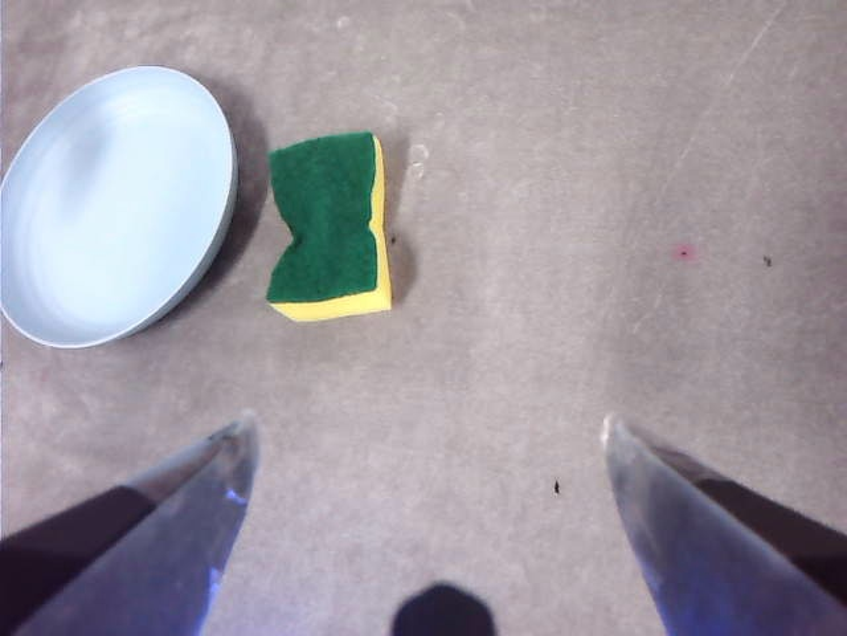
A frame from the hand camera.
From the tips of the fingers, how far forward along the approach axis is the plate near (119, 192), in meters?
0.309m
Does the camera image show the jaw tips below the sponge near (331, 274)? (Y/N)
Y
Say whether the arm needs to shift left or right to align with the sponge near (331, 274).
left
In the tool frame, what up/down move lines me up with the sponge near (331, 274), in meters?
down: 0.022m
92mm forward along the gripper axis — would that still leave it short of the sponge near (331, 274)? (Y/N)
Y
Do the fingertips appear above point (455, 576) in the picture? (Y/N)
Y
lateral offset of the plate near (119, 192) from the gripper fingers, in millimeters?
left: 220mm
